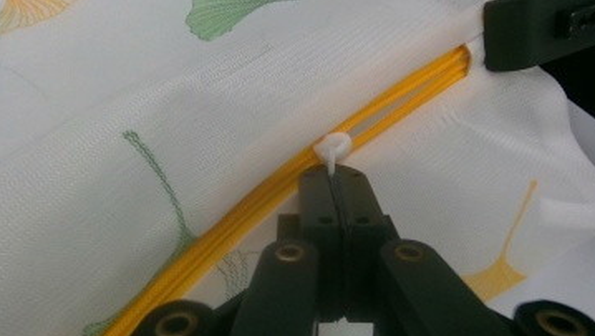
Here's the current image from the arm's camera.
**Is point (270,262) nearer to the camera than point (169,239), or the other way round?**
point (270,262)

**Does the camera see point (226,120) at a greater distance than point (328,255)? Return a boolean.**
true

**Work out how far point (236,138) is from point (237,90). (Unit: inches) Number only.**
0.6

